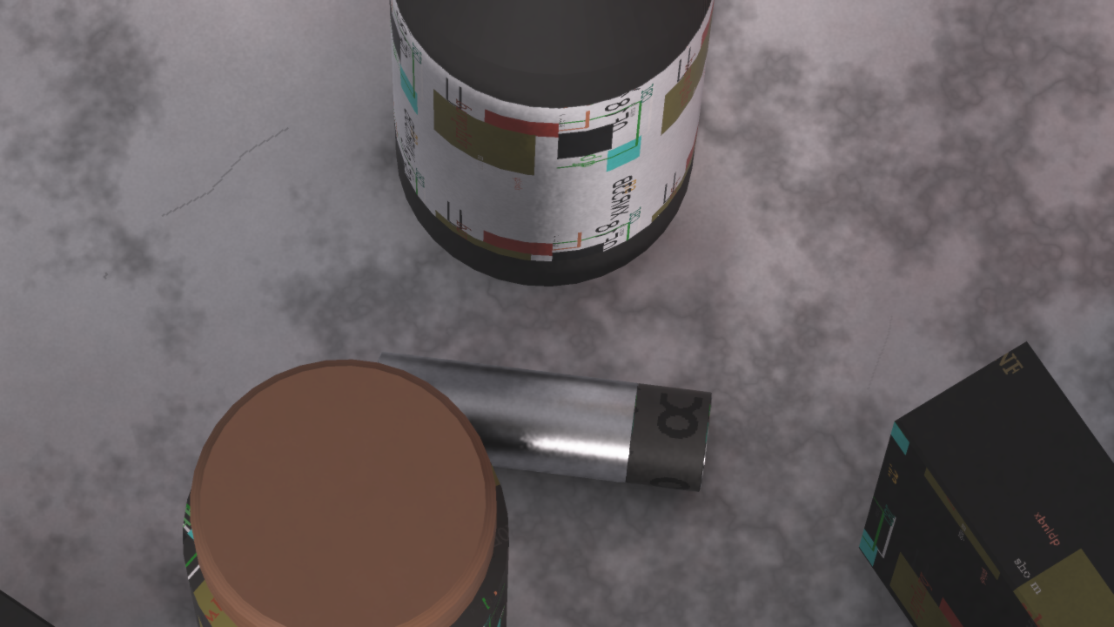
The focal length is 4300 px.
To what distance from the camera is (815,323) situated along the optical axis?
36.16 inches

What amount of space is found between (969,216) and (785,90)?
0.161 feet

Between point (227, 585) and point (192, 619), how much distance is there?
0.122 meters

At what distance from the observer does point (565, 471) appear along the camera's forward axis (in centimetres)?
89.4

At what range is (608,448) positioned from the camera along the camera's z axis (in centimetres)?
88.8

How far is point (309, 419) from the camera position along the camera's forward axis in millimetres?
784

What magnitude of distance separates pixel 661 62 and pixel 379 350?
0.117 meters

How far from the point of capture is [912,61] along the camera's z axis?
3.086 ft

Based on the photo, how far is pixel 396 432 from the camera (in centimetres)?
78.3

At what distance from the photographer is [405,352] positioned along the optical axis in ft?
2.999

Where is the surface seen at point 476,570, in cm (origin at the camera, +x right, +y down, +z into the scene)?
(-1.5, 4.6, 77.6)

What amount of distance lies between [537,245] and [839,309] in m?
0.069

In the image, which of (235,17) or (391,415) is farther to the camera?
(235,17)

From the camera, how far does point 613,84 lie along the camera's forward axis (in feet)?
2.709

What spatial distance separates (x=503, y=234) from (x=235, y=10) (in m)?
0.090

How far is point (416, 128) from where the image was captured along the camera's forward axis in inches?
34.52

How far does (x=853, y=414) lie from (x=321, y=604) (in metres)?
0.178

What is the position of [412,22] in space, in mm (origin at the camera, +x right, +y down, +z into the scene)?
(-28, -56, 829)

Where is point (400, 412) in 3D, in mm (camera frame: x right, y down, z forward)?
(-29, 18, 785)

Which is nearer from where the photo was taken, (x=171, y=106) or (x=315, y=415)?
(x=315, y=415)

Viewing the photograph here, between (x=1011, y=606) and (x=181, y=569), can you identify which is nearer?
(x=1011, y=606)
